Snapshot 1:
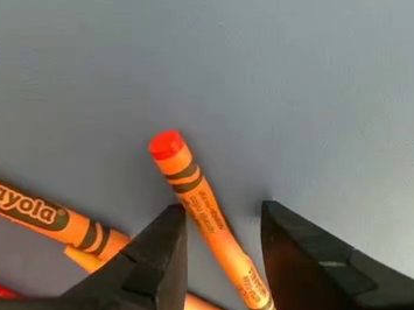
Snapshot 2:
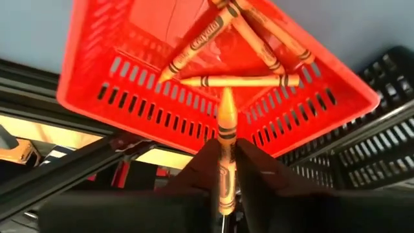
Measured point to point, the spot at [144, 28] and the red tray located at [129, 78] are 1.4 inches apart.
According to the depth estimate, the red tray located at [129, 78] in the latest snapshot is 6.0 inches from the camera.
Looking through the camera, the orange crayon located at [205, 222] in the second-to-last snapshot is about 4.1 inches away.
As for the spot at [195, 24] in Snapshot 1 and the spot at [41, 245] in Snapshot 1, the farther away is the spot at [41, 245] in Snapshot 1.
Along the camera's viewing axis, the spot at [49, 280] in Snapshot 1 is 4.4 inches out.
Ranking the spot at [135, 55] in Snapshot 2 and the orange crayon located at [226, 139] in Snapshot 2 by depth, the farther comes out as the spot at [135, 55] in Snapshot 2.
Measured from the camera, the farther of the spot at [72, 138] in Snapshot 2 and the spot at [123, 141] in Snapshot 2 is the spot at [72, 138] in Snapshot 2.
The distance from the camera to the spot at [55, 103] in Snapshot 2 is 8.0 inches.
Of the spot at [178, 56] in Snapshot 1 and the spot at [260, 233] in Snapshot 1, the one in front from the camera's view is the spot at [178, 56] in Snapshot 1.
